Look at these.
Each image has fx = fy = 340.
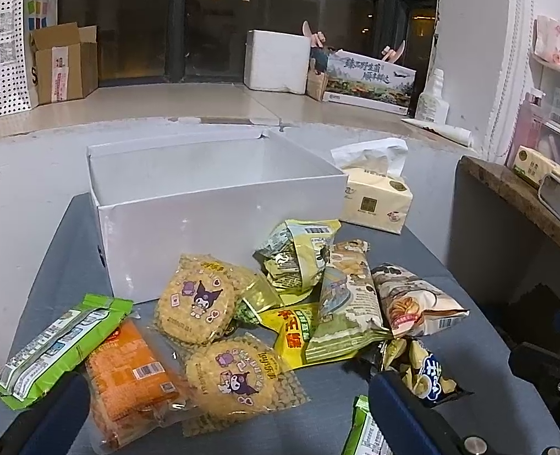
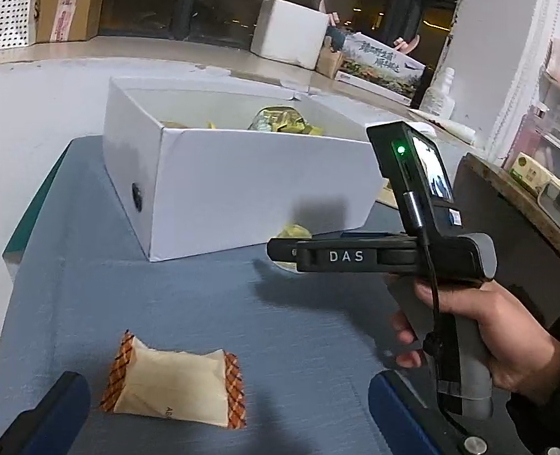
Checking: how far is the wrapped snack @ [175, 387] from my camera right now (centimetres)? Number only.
17.2

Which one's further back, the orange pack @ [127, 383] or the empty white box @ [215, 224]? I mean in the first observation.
empty white box

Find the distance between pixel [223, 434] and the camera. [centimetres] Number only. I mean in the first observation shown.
22.1

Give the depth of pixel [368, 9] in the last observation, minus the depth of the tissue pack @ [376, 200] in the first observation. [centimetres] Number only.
48.6

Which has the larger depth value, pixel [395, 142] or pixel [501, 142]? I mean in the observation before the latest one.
pixel [501, 142]

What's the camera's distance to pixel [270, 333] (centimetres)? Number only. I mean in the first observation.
32.5

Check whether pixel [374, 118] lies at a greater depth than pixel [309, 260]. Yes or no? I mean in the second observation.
Yes

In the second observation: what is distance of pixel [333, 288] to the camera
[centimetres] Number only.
32.1

